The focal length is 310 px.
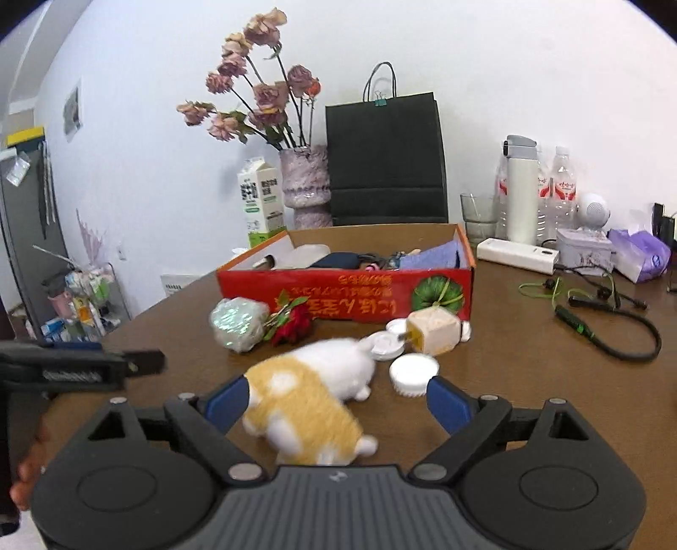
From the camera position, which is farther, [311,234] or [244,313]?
[311,234]

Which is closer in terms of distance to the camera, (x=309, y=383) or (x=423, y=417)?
(x=309, y=383)

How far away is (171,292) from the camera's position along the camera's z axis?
1.31 m

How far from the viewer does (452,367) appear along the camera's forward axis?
0.915 feet

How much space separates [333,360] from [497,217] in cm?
51.6

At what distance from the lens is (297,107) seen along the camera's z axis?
0.58m

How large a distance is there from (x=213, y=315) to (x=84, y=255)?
220.5cm

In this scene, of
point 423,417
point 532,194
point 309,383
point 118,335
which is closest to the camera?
point 309,383

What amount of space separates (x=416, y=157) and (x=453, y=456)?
0.62 metres

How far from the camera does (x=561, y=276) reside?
424mm

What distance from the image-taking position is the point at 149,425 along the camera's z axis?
75 millimetres

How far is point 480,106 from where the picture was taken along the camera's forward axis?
54.7cm

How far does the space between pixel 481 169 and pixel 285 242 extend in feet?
1.53

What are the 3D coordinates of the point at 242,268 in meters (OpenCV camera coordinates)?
(-0.147, -0.055, 0.458)

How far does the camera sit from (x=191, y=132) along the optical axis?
89.1 cm

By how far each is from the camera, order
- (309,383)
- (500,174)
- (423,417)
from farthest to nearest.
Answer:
(500,174) → (423,417) → (309,383)

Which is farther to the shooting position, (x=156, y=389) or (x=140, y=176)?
(x=140, y=176)

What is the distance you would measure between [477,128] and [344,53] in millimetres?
377

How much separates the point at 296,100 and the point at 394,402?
63.0cm

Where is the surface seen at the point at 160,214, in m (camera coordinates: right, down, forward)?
(-0.758, -0.380, 1.131)

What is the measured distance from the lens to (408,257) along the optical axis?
1.619ft

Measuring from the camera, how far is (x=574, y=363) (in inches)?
9.68

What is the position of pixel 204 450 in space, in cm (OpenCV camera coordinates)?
(-3.1, 3.3, 6.1)
